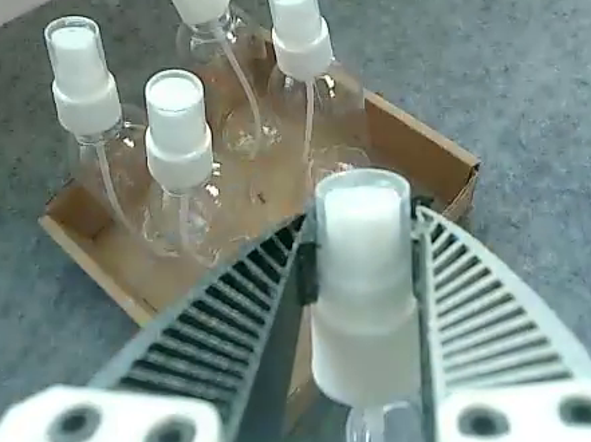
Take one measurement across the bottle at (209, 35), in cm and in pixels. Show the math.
Physical size ≈ 3.4 cm
Edges: (178, 50), (243, 19)
Size in the image = √((243 - 178)² + (50 - 19)²) = 72 px
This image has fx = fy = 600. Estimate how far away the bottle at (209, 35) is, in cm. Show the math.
Depth = focal length · physical size / size in the image = 600 · 3.4 / 72 = 28.3 cm
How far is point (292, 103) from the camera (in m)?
0.273
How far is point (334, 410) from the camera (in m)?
0.272
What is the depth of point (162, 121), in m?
0.191
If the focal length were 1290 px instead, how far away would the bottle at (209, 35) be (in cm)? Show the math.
Depth = focal length · physical size / size in the image = 1290 · 3.4 / 72 = 60.9 cm
